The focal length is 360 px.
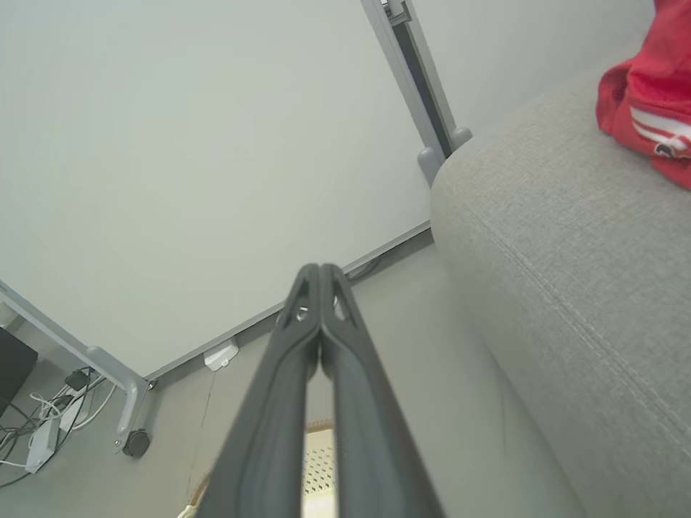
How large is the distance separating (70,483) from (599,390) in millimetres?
1269

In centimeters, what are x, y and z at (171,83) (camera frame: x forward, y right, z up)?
(60.2, -31.1, 31.5)

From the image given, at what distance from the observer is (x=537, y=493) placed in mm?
444

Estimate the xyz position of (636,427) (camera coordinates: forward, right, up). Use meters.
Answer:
(0.185, 0.151, -0.088)

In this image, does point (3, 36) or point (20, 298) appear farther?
point (20, 298)

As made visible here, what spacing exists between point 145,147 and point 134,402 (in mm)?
673

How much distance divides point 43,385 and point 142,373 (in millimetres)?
1028

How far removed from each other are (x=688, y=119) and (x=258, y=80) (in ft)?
1.975

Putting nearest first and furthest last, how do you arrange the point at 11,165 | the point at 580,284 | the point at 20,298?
the point at 580,284 → the point at 11,165 → the point at 20,298

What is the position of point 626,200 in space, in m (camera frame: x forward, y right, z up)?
(0.245, 0.191, 0.040)

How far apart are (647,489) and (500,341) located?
169mm

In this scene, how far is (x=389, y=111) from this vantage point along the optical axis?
0.693 meters

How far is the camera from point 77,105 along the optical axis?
592 millimetres

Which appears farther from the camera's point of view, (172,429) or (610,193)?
(172,429)

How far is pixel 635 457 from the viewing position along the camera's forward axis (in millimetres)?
185

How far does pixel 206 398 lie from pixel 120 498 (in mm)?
286

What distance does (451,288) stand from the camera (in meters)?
0.761

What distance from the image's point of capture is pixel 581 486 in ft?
0.876

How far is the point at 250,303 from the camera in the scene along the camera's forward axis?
34.62 inches

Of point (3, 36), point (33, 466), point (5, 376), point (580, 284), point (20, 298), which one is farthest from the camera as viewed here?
point (5, 376)

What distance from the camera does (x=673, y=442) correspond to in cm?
16.8

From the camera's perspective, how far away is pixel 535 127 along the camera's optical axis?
1.215 ft

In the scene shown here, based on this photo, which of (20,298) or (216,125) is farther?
(20,298)
